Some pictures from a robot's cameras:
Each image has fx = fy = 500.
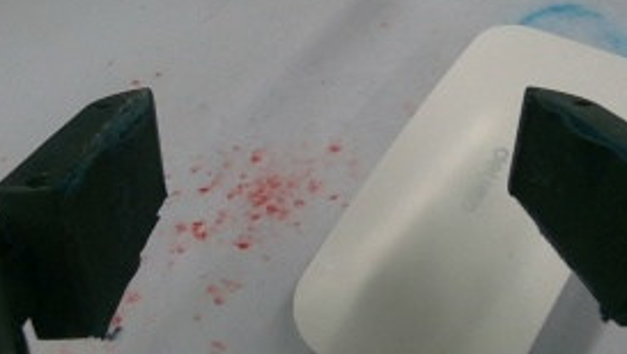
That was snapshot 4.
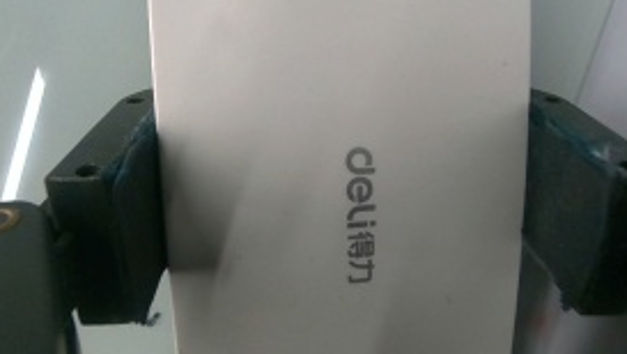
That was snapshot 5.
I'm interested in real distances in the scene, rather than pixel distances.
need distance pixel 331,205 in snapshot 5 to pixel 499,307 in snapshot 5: Going straight from pixel 331,205 in snapshot 5 to pixel 499,307 in snapshot 5 covers 41 mm.
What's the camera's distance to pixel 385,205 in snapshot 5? The camera is separated from pixel 385,205 in snapshot 5 by 95 mm.
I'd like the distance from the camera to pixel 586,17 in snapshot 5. Pixel 586,17 in snapshot 5 lies at roughly 113 mm from the camera.
